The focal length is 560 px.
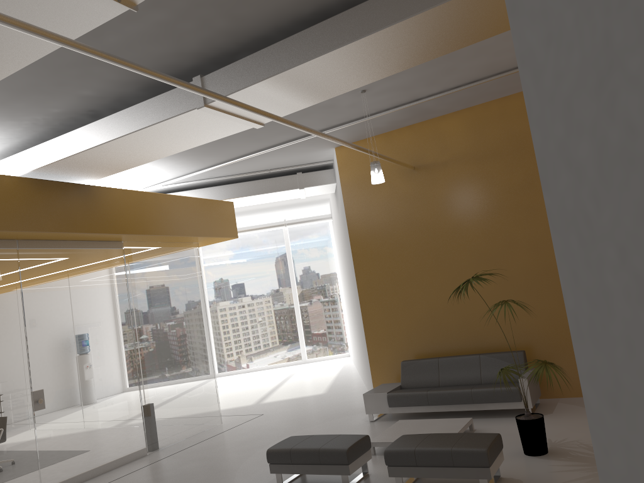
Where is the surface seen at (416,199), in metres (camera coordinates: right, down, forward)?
(1.54, -0.68, 9.08)

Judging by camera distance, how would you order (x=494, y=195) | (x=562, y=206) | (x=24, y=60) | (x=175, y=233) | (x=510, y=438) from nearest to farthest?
(x=562, y=206)
(x=24, y=60)
(x=510, y=438)
(x=494, y=195)
(x=175, y=233)

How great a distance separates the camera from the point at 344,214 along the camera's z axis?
32.8ft

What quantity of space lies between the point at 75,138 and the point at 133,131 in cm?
96

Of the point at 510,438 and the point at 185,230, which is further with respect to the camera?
the point at 185,230

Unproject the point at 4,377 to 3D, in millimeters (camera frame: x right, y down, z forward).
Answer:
(-3878, 1657, 6817)

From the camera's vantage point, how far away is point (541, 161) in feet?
5.07

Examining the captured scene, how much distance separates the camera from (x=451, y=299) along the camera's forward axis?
28.8 ft

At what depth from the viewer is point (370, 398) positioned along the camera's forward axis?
8.30m

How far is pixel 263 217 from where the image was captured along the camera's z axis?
1633cm

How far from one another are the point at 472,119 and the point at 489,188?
3.69 feet

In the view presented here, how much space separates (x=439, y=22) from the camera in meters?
4.71

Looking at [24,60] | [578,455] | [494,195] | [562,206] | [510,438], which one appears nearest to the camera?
[562,206]

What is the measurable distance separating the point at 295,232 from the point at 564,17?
54.3ft

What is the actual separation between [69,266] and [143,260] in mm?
1363

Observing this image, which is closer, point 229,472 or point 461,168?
point 229,472

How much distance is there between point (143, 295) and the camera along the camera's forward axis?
8919 mm

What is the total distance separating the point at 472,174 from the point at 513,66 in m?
1.87

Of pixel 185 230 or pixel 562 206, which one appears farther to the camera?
pixel 185 230

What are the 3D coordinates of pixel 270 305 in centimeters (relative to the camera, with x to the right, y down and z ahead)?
(-162, 201, 1758)

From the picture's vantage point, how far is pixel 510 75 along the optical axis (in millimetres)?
7550

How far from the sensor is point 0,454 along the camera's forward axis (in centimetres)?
661

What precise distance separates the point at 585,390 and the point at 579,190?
1.78ft
